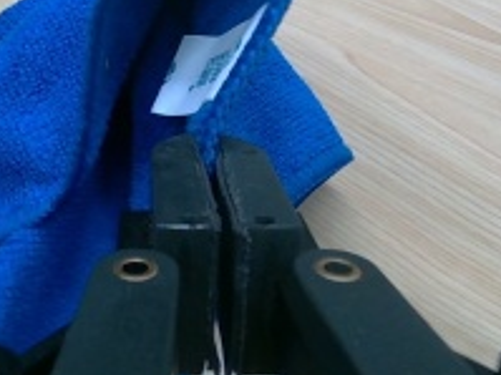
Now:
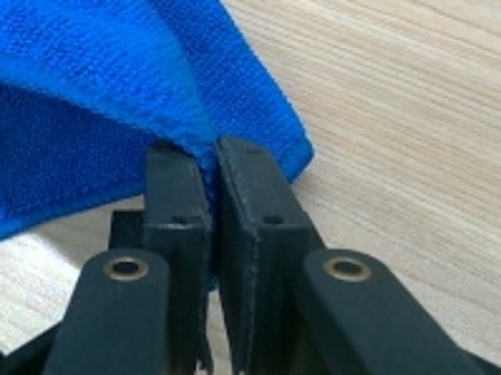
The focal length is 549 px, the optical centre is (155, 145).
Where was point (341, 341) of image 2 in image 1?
on the gripper
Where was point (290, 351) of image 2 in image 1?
on the gripper
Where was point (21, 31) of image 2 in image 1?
hidden
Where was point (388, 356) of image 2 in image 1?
on the gripper
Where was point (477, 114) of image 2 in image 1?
out of view
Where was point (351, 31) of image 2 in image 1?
out of view
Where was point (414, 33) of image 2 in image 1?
out of view
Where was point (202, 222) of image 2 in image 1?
on the gripper
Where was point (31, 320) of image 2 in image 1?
out of view
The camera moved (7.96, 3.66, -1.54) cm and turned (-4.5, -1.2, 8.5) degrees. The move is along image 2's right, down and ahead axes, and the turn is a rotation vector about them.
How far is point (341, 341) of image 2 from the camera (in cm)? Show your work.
Same point in image 1: it moves with the camera, so can't triangulate
Depth ~ 5.8 cm
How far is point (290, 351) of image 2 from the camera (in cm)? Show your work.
Same point in image 1: it moves with the camera, so can't triangulate
Depth ~ 7.5 cm
